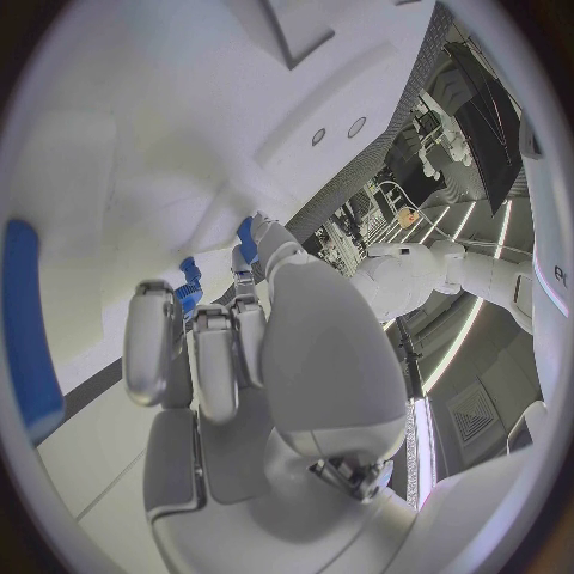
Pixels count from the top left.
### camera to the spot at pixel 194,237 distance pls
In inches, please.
4.2 inches

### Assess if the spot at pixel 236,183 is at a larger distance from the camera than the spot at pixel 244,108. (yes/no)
yes

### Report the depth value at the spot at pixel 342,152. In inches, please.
5.7 inches

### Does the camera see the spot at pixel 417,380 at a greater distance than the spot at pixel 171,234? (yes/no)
yes

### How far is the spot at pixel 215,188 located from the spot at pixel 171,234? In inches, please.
1.4 inches

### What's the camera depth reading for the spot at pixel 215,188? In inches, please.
3.3 inches

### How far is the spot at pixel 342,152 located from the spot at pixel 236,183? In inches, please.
4.9 inches

